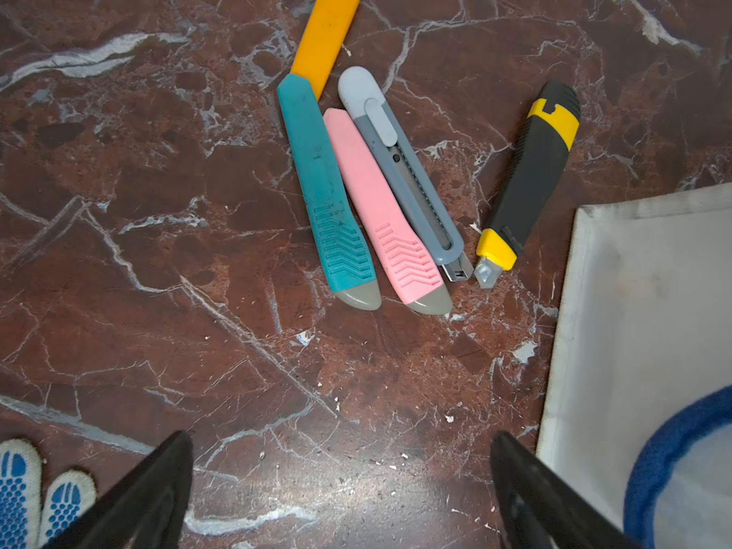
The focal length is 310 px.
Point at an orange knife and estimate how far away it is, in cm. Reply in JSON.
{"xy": [324, 38], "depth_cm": 21.9}
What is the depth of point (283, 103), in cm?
20.9
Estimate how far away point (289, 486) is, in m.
0.213
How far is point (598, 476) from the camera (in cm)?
19.9
